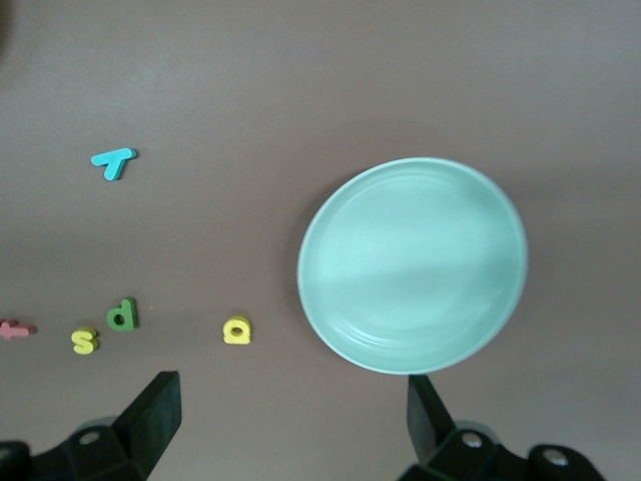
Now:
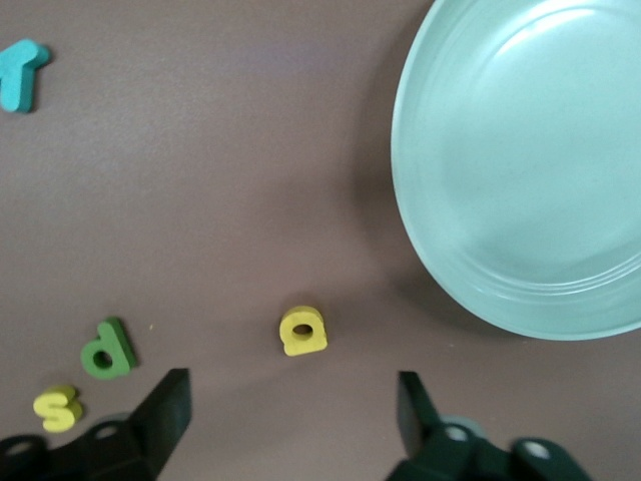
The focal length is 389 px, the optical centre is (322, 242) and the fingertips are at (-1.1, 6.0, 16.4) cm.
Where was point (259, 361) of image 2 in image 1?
[208, 342]
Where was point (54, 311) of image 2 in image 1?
[98, 285]
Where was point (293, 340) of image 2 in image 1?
[230, 334]
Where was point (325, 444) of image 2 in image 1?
[236, 400]
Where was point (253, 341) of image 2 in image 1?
[207, 329]
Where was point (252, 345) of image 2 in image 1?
[206, 331]
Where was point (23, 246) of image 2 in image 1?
[91, 247]
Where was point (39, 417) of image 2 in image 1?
[73, 343]
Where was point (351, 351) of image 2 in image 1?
[263, 348]
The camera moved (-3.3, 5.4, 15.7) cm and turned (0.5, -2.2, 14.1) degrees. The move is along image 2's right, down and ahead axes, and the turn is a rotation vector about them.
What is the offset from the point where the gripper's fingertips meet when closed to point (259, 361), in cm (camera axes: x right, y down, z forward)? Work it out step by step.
Same point in image 1: (208, 342)
Lens distortion: small
With the camera's turn undone = (208, 342) rotated by (-0.5, 2.2, -14.1) degrees = (252, 367)
Disparity in x = 252 − 259 = -7 px, too small to triangulate
Estimated depth ≈ 22.1 cm
Right of the camera = (x − centre x) × depth ÷ focal length = (259 − 322) × 22.1 ÷ 389 = -3.6 cm
Down from the camera = (y − centre y) × depth ÷ focal length = (361 − 242) × 22.1 ÷ 389 = 6.8 cm
Offset = (right, down, depth) − fingertips = (-3.6, 6.8, 22.1) − (-1.1, 6.0, 16.4) = (-2.5, 0.8, 5.7) cm
Is that point where the fingertips would close? no
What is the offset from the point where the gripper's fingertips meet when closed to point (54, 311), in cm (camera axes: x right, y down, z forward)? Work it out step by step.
Same point in image 1: (98, 285)
Lens distortion: small
With the camera's turn undone = (98, 285) rotated by (-0.5, 2.2, -14.1) degrees = (134, 338)
Disparity in x = 134 − 54 = 80 px
Pixels from centre = 134 − 322 = -188 px
Depth = (focal length × move right − pixels from centre × move ahead) ÷ disparity = (389 × (-3.3) − (-188) × 15.7) ÷ 80 = (-1283.7 − (-2951.6)) ÷ 80 = 1667.9 ÷ 80 = 20.8 cm
Right of the camera ≈ -14.5 cm
Down from the camera ≈ 3.8 cm
Offset = (right, down, depth) − fingertips = (-14.5, 3.8, 20.8) − (-1.1, 6.0, 16.4) = (-13.4, -2.2, 4.4) cm
Is that point where the fingertips would close? no
